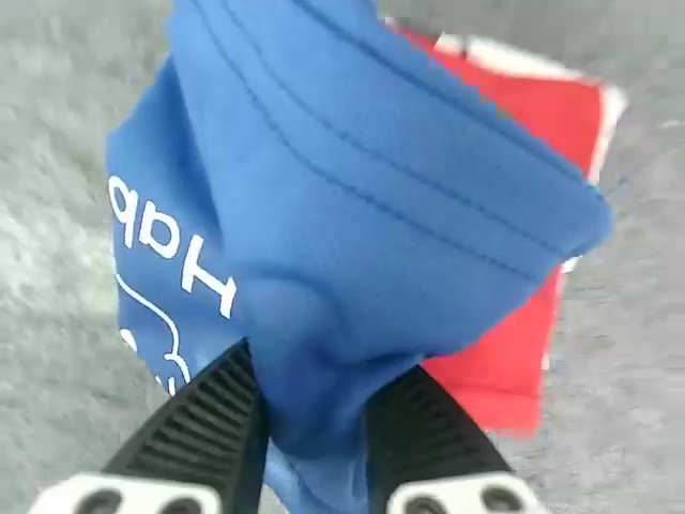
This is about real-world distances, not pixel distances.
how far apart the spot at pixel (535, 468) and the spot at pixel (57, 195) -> 295 mm
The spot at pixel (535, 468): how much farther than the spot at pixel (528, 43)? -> 57 mm
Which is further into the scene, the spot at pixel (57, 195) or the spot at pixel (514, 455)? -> the spot at pixel (514, 455)
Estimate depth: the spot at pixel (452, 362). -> 202 mm
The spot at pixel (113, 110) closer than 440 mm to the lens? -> yes
